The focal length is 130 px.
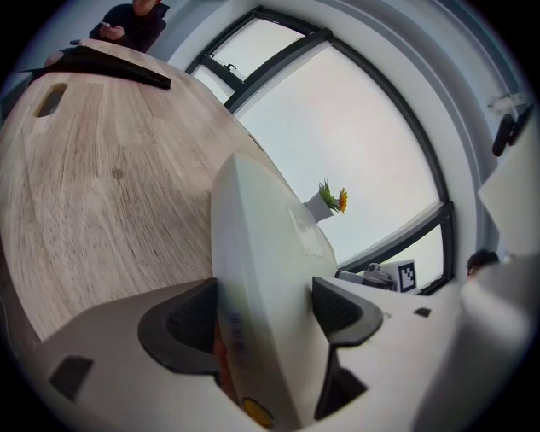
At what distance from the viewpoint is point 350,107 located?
670mm

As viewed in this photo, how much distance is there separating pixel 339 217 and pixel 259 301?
1024mm

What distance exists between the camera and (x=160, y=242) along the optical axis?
0.086 metres

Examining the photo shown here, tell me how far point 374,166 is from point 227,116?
980 millimetres

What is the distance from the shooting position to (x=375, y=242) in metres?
0.884

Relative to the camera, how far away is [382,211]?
80.7 centimetres

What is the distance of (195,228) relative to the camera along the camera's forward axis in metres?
0.120

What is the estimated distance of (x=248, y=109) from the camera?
2.937 feet

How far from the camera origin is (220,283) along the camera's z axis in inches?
3.09

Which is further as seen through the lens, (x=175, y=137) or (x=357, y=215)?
(x=357, y=215)

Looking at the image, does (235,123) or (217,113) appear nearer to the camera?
(217,113)

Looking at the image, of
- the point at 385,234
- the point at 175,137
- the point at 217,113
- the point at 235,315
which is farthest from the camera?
the point at 385,234

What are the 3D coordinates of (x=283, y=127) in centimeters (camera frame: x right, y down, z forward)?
(10.5, -66.9, 86.3)

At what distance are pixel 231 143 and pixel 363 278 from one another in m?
0.436

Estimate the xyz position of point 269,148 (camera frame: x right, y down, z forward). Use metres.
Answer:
(-0.006, -0.532, 0.941)

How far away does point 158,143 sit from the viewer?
12.8cm

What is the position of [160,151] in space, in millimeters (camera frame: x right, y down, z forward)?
(-141, -84, 126)

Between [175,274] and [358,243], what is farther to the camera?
[358,243]

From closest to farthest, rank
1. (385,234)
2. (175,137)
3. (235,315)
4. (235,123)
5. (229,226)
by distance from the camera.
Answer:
1. (235,315)
2. (229,226)
3. (175,137)
4. (235,123)
5. (385,234)

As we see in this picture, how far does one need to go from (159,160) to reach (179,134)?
9.3cm

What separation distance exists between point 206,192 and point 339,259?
1176 mm

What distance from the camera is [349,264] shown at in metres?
0.968

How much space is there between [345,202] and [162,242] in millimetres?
506
